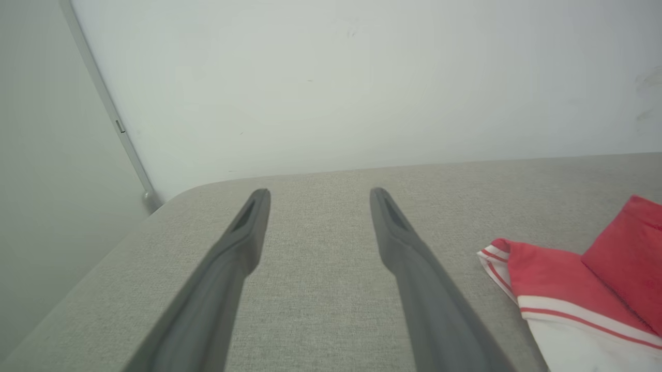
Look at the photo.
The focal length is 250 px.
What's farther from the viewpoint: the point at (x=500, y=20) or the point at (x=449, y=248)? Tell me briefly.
The point at (x=500, y=20) is further away.
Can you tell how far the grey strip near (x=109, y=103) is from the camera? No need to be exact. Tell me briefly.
About 27 in from the camera.
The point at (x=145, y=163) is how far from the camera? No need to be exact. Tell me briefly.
Estimated at 32 in.
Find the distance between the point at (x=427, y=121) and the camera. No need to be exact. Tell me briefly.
Somewhere near 26 in.
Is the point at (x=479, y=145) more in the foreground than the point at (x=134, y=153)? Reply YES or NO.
YES
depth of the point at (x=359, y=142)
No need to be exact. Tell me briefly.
Somewhere near 28 in.
